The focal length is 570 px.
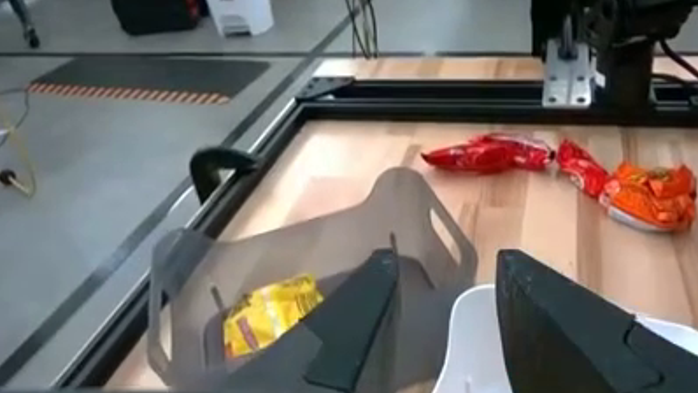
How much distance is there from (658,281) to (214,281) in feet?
1.08

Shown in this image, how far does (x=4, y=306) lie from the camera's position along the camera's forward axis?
75.24 inches

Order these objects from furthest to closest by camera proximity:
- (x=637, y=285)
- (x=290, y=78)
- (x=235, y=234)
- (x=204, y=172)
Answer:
1. (x=290, y=78)
2. (x=204, y=172)
3. (x=235, y=234)
4. (x=637, y=285)

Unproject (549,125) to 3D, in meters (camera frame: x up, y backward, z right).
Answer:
(0.077, -0.598, 0.218)

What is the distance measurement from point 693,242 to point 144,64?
3.55 m

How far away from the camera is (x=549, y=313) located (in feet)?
0.25

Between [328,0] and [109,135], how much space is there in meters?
1.94

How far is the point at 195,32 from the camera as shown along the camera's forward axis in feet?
12.79

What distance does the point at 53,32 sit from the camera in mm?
4335

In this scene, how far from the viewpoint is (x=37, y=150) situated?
280.0 cm

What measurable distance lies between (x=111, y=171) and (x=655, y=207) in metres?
2.45

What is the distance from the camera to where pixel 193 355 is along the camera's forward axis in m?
0.42

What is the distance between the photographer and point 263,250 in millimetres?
441

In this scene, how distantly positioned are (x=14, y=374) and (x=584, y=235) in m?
1.70

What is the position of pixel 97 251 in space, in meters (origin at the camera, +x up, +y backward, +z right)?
(-0.190, -2.068, -0.873)

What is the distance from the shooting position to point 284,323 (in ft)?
1.35

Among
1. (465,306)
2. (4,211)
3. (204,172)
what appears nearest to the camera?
(465,306)

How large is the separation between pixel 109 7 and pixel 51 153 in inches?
94.69

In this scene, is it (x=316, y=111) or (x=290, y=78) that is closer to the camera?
(x=316, y=111)

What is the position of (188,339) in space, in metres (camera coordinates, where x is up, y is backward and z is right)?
(-0.104, -0.430, -0.116)

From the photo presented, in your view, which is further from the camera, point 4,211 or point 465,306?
point 4,211

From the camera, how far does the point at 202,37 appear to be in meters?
3.78

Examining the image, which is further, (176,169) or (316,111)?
(176,169)
